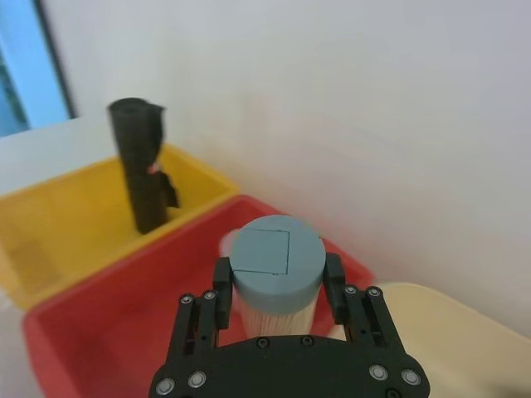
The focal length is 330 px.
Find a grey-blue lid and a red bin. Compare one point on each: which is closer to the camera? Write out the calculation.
Grey-blue lid: pixel (277, 254), depth ~ 16.5 cm
Red bin: pixel (98, 337), depth ~ 29.8 cm
Compare the depths: 16.5 < 29.8
Closer to the camera: grey-blue lid
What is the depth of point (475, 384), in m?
0.275
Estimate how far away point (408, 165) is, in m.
0.285
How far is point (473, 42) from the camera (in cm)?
21.5
